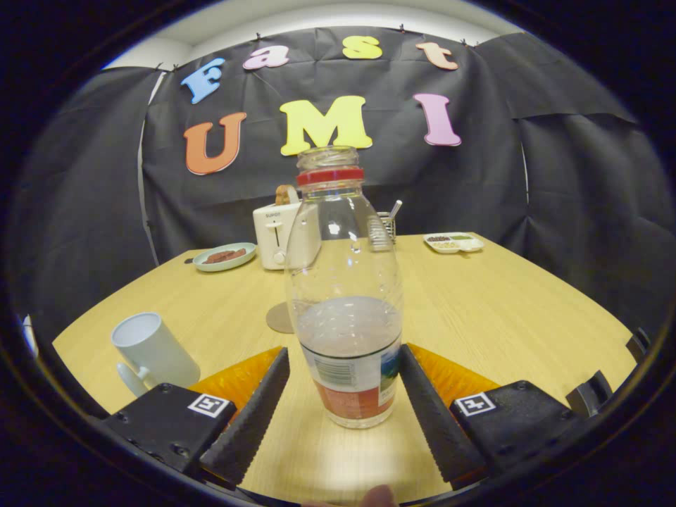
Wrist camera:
* **the small divided tray at (453, 242) distance from the wooden table at (505, 309):** 33.4 centimetres
* **larger camera distance the small divided tray at (453, 242) or the wooden table at (505, 309):** the small divided tray
* **far object the round flat coaster at (281, 317) vs the white toaster at (277, 236):** the white toaster
* **depth reading for the spot at (499, 280):** 37.4 centimetres
* **camera distance the spot at (422, 241) minus the spot at (174, 374):** 49.4 centimetres
* **the spot at (318, 169) depth:** 10.6 centimetres
* **the spot at (267, 340) camera range:** 27.1 centimetres
